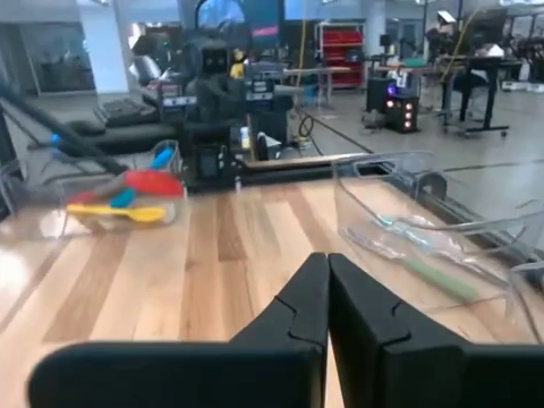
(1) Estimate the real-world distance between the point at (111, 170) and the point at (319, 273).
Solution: Approx. 70.5 cm
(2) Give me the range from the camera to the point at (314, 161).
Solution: Approx. 85.7 cm
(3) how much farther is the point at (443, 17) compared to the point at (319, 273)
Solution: Approx. 429.9 cm
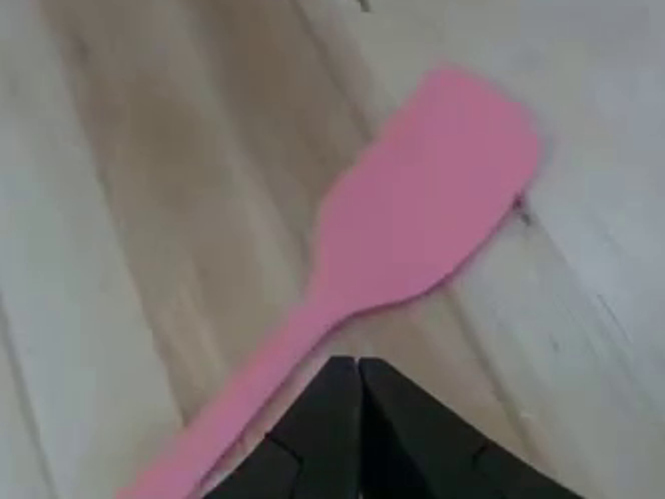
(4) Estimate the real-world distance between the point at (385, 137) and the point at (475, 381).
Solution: Approx. 6.7 cm
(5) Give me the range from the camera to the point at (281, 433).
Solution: Approx. 7.2 cm
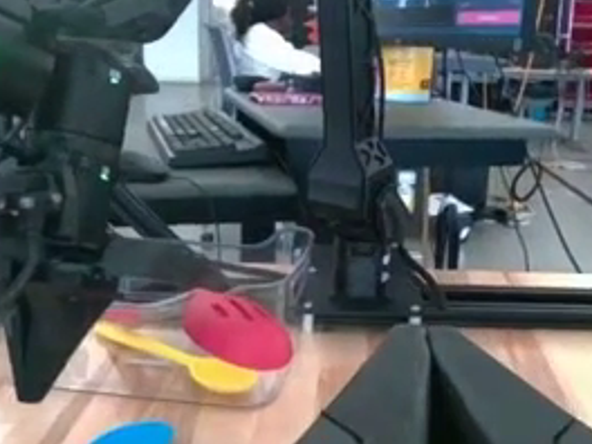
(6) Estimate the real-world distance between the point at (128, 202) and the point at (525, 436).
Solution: Approx. 68.5 cm
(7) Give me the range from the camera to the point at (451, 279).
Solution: Approx. 83.2 cm
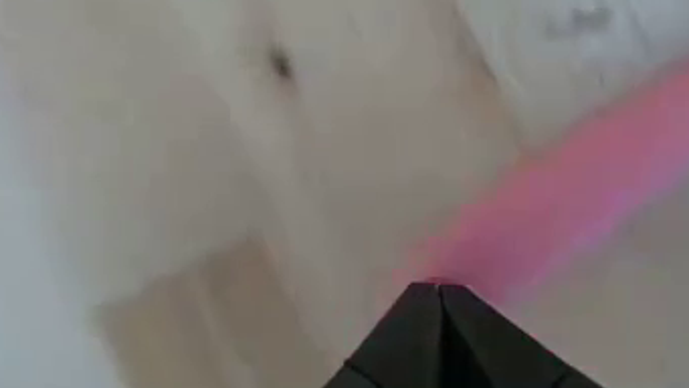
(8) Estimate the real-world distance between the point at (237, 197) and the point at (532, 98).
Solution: Approx. 5.7 cm
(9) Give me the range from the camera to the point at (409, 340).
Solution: Approx. 7.8 cm
